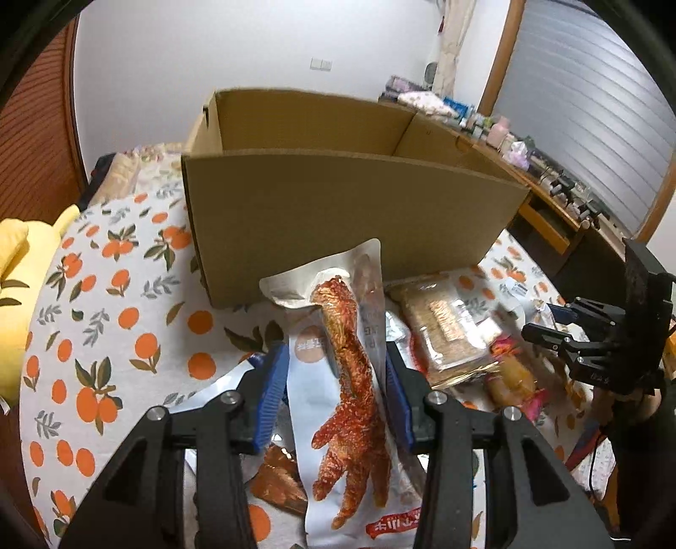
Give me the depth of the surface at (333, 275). 5.1 in.
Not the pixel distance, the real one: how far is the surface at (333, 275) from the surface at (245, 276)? 2.7 in.
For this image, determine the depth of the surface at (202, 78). 47.2 in.
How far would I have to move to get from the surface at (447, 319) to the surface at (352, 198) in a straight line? 4.7 in.
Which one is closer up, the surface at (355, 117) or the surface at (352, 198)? The surface at (352, 198).
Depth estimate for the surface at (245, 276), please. 6.5 in.
